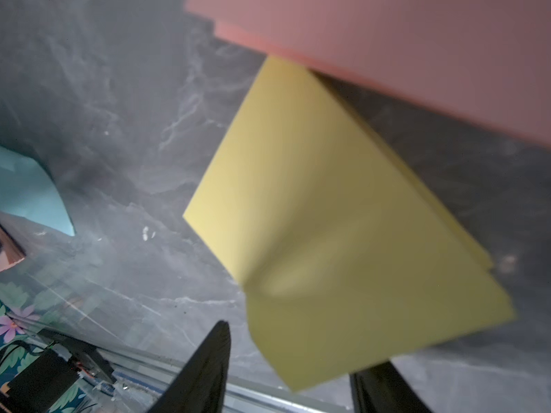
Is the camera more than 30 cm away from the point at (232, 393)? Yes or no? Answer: no
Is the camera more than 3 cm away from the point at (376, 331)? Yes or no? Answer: yes
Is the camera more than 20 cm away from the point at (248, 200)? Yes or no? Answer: no
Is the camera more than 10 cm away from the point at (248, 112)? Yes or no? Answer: no
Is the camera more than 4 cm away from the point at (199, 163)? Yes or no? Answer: yes
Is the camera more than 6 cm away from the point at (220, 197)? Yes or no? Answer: yes
